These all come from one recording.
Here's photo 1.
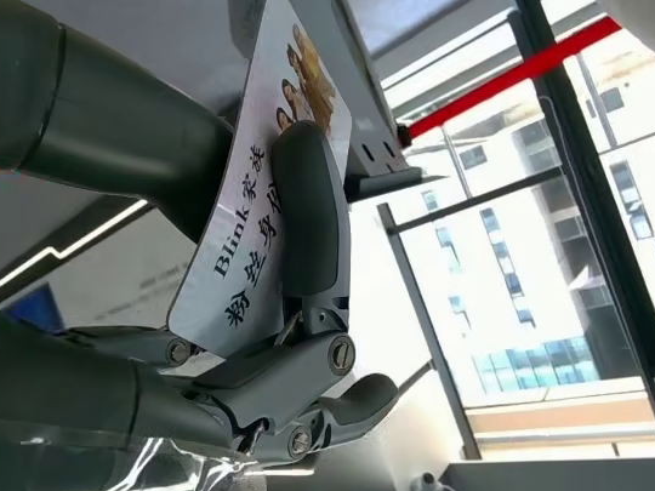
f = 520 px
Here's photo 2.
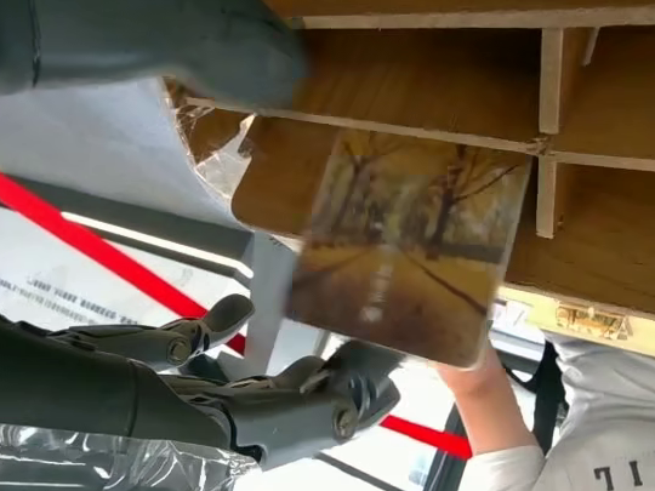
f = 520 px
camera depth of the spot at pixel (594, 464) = 0.7 metres
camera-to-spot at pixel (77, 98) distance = 2.5 metres
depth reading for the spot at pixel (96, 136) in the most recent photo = 2.9 metres
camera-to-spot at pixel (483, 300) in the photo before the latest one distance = 3.6 metres
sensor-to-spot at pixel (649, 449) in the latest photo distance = 0.7 metres
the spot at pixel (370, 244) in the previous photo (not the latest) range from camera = 3.6 metres
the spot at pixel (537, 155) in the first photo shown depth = 3.2 metres
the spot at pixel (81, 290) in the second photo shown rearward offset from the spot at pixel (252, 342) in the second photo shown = 2.3 metres
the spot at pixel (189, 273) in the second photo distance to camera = 3.4 metres
